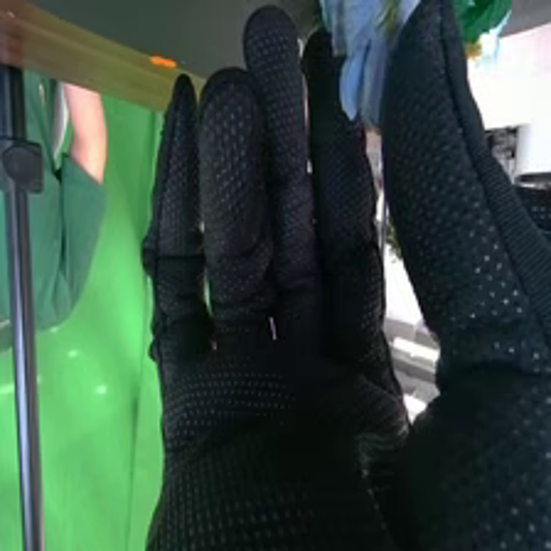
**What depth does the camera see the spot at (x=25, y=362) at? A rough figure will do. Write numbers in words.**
Twenty-nine centimetres

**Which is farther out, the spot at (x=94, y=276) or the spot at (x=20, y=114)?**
The spot at (x=94, y=276)

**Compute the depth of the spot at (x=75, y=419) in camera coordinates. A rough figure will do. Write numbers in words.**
Ninety-eight centimetres

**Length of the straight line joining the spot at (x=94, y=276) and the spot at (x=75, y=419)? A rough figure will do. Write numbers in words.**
Twenty-nine centimetres

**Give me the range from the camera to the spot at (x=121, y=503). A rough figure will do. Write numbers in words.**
One hundred fourteen centimetres

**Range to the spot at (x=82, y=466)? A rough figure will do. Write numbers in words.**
One hundred one centimetres

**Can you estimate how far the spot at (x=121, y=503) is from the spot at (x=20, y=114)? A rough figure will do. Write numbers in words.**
One hundred thirteen centimetres

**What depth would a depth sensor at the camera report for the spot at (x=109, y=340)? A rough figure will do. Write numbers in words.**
One hundred four centimetres

